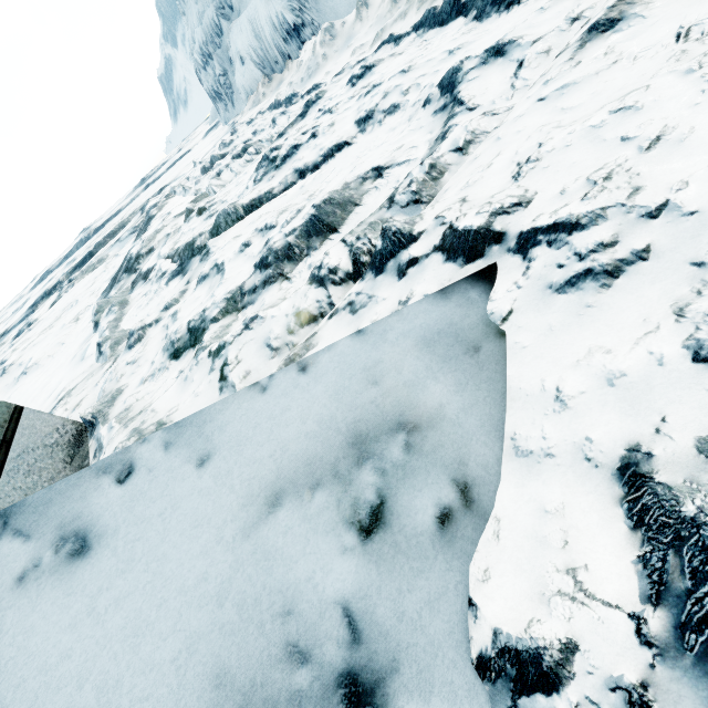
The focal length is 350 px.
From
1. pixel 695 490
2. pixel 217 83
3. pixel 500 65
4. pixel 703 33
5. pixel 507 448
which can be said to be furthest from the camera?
pixel 217 83

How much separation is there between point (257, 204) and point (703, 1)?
15.6 feet

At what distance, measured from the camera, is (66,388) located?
498cm

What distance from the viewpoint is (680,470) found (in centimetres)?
96

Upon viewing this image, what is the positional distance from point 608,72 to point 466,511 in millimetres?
3138

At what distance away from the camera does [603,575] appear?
0.98m

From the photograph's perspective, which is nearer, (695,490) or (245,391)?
(695,490)

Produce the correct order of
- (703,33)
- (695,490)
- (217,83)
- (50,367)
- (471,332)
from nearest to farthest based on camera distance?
(695,490), (471,332), (703,33), (50,367), (217,83)

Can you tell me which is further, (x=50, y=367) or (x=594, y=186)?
(x=50, y=367)

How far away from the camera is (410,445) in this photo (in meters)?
1.32

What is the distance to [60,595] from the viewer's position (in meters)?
1.25

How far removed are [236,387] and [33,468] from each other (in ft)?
6.41

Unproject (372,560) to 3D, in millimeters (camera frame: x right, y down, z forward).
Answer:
(58, 652, 1119)

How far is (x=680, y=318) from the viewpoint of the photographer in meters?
1.21

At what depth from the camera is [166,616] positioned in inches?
45.6

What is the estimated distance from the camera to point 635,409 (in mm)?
1138

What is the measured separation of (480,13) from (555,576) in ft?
22.4

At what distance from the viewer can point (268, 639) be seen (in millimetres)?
1039

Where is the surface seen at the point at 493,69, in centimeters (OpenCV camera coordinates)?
(133, -271, 337)

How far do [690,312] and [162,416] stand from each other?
10.4ft

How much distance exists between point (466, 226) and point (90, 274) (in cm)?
1335

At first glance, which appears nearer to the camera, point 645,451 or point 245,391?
point 645,451

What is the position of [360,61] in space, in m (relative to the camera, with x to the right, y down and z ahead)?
(0.13, -6.44, 7.79)
